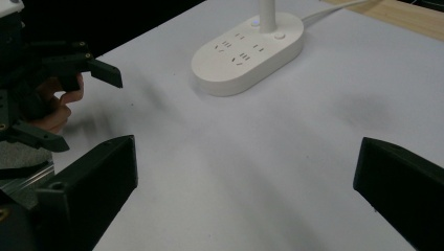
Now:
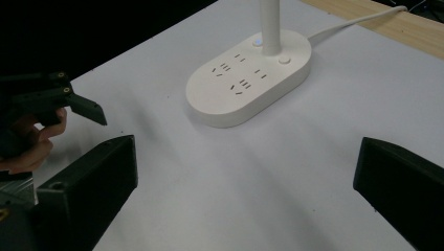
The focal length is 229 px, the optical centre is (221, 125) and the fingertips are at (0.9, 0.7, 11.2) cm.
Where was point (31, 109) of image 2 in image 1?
[57, 71]
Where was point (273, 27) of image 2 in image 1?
[269, 8]
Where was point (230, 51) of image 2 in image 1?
[231, 31]
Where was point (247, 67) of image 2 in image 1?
[246, 43]
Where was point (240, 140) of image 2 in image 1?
[240, 106]
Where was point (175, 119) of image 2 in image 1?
[181, 91]
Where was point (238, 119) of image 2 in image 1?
[238, 88]
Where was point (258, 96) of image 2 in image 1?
[256, 65]
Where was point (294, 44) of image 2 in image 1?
[288, 23]
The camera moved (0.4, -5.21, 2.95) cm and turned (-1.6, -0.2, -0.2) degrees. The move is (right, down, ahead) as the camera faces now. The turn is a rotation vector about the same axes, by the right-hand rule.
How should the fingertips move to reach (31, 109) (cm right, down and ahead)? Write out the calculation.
Match in image 1: (57, 71)
Lens distortion: small
Without the rotation = (57, 71) rotated by (1.6, 0.2, 0.2) degrees = (57, 64)
Parallax in y = 64 - 109 = -45 px
Pixels from centre = 64 - 125 = -61 px
Depth = (focal length * move down - pixels from centre * move ahead) / parallax = (229 * (-5.21) - (-61) * 2.95) / (-45) = (-1193.09 - (-179.95)) / (-45) = -1013.14 / (-45) = 22.5 cm
Right of the camera ≈ -18.9 cm
Down from the camera ≈ -1.6 cm
Offset = (right, down, depth) - fingertips = (-18.9, -1.6, 22.5) - (0.9, 0.7, 11.2) = (-19.8, -2.3, 11.3) cm
Is that point where the fingertips would close? no
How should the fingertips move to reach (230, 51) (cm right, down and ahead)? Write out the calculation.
Match in image 1: (231, 31)
Lens distortion: small
Without the rotation = (231, 31) rotated by (1.6, 0.2, 0.2) degrees = (232, 23)
Parallax in y = 23 - 51 = -28 px
Pixels from centre = 23 - 125 = -102 px
Depth = (focal length * move down - pixels from centre * move ahead) / parallax = (229 * (-5.21) - (-102) * 2.95) / (-28) = (-1193.09 - (-300.9)) / (-28) = -892.19 / (-28) = 31.9 cm
Right of the camera = (x - centre x) * depth / focal length = (230 - 221) * 31.9 / 229 = 1.3 cm
Down from the camera = (y - centre y) * depth / focal length = (51 - 125) * 31.9 / 229 = -10.3 cm
Offset = (right, down, depth) - fingertips = (1.3, -10.3, 31.9) - (0.9, 0.7, 11.2) = (0.4, -11.0, 20.7) cm
Is that point where the fingertips would close? no
